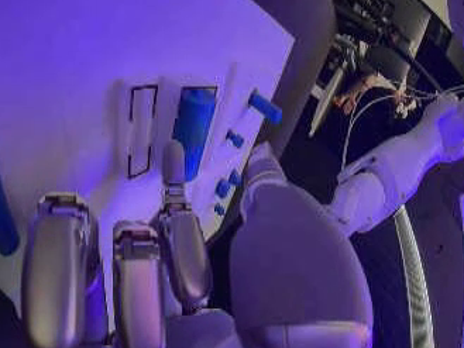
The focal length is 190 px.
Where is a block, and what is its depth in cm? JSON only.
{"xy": [193, 126], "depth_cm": 13.0}
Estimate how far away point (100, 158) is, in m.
0.113
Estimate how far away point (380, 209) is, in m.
0.265
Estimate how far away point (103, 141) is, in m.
0.108
